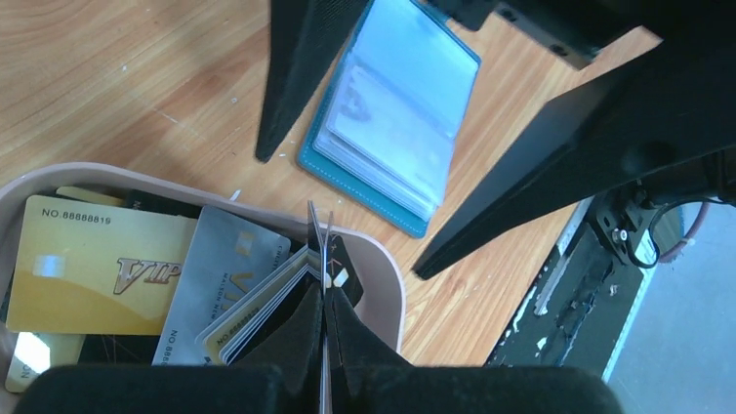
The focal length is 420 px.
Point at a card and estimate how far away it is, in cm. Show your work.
Position in the image: (102, 253)
Endpoints: (92, 333), (111, 207)
Apparent size = sqrt((111 - 92)**2 + (333 - 207)**2) = 127 px
Real size ~ 5.3 cm
Depth = focal length * real size / apparent size = 420 * 5.3 / 127 = 17.5 cm
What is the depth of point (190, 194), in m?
0.18
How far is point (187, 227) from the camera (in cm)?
19.5
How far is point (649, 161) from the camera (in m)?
0.09
